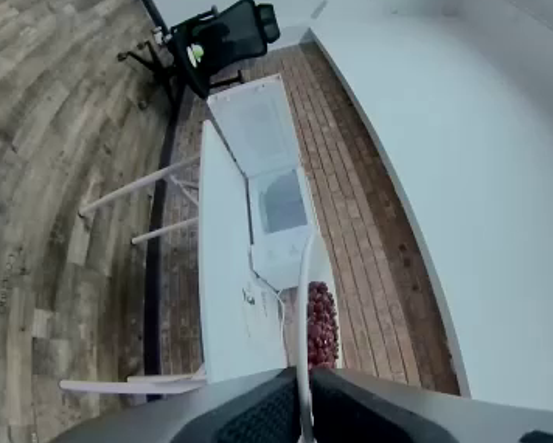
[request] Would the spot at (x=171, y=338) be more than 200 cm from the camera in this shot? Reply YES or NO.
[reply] NO
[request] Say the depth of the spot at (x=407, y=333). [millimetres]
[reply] 803
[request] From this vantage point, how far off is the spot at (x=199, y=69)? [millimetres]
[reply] 1716
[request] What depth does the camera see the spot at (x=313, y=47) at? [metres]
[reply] 2.088
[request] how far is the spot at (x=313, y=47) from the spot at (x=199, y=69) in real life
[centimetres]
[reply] 114.2
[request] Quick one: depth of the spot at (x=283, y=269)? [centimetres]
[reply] 78.1
